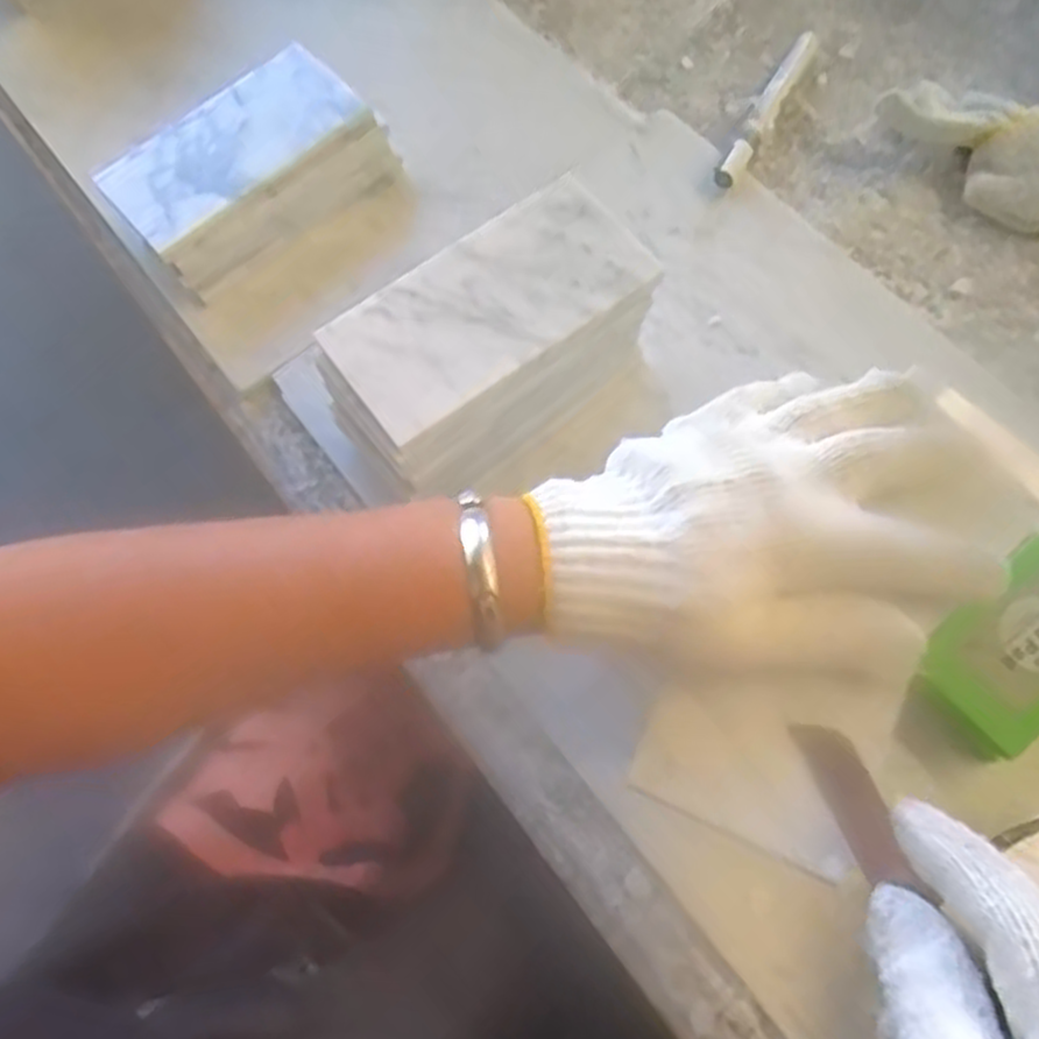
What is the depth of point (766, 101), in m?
0.547
